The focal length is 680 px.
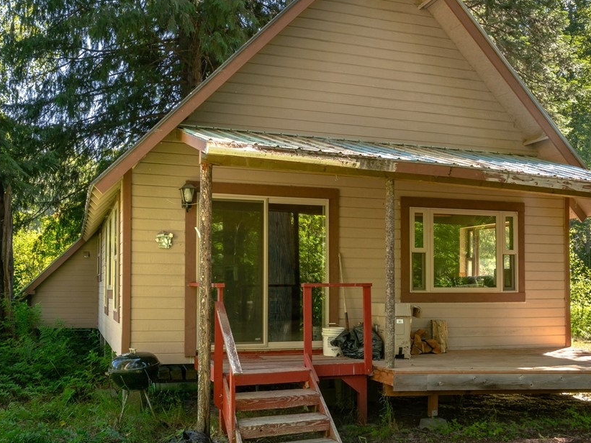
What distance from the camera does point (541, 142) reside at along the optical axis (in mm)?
10310

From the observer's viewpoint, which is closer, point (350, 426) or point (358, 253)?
point (350, 426)

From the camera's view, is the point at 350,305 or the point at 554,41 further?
the point at 554,41

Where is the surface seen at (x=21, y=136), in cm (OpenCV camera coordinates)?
(-602, -186, 1548)

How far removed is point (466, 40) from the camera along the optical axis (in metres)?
9.97

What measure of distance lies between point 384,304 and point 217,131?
3229 millimetres

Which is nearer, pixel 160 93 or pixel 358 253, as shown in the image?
pixel 358 253

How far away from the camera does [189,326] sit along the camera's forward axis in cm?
898

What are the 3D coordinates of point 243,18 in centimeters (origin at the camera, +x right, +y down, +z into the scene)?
(-117, -471, 1599)

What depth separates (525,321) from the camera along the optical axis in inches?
403

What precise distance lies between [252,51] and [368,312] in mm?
3774

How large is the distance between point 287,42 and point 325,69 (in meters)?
0.64

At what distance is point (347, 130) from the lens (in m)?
9.75

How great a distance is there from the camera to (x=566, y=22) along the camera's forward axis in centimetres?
1939

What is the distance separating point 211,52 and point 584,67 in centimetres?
1373

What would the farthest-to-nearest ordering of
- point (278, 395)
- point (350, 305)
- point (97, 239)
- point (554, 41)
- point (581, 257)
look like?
point (581, 257), point (554, 41), point (97, 239), point (350, 305), point (278, 395)

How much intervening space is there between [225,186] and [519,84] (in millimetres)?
4651

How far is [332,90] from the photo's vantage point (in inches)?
382

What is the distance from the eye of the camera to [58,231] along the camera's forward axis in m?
18.6

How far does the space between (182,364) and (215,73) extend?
3808 mm

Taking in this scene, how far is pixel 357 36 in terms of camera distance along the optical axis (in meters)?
9.83

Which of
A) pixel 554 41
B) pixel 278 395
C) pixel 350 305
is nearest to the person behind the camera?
pixel 278 395

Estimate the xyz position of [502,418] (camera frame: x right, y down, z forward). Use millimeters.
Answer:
(2626, 2508, 8340)
